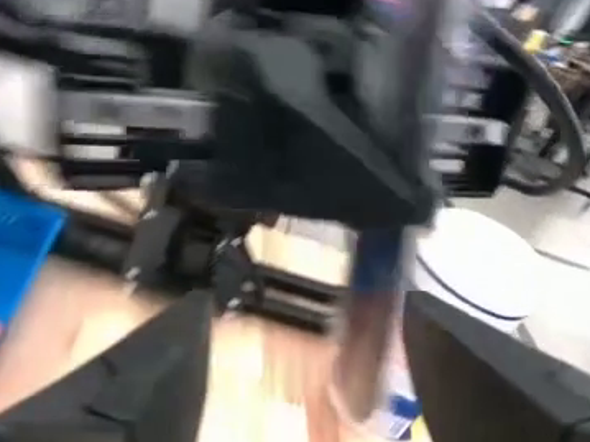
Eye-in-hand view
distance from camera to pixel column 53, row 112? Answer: The camera is 16.3 cm from pixel column 53, row 112.
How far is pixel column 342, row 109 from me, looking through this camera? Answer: I'd estimate 14.0 cm.
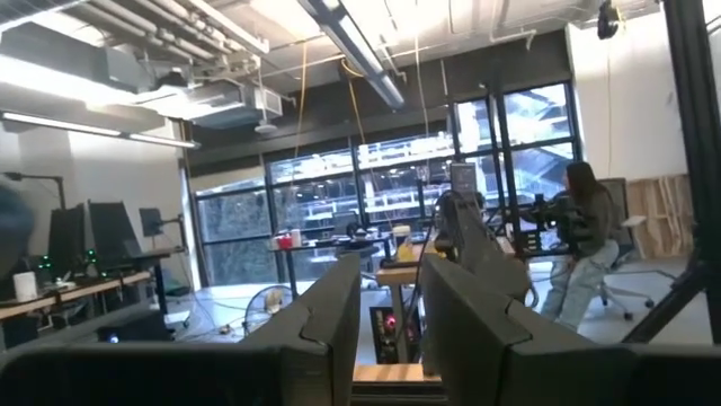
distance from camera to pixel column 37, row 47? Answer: The camera is 293.6 cm from pixel column 37, row 47.
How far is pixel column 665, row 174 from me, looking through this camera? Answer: I'd estimate 390.2 cm.
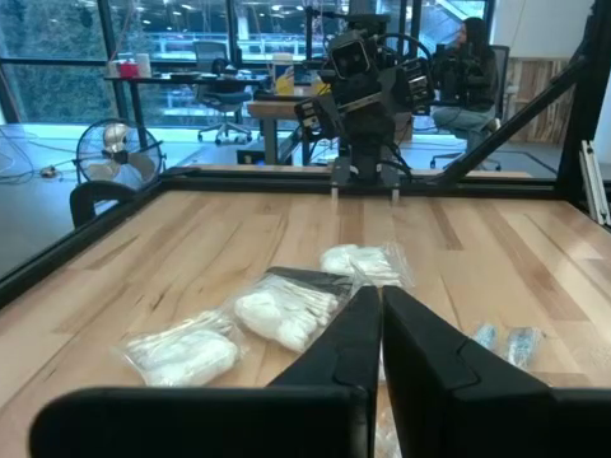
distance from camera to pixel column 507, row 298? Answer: The camera is 42.2 cm from pixel column 507, row 298.
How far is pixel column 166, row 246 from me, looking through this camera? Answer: I'd estimate 57.2 cm.
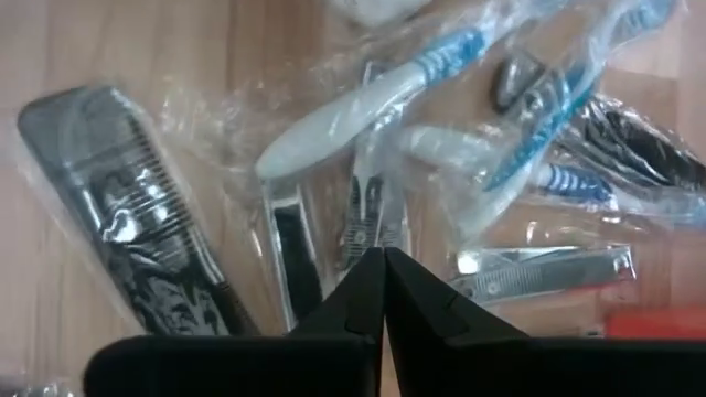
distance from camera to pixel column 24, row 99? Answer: The camera is 10.9 cm from pixel column 24, row 99.
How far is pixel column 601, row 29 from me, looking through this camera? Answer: I'd estimate 16.2 cm.
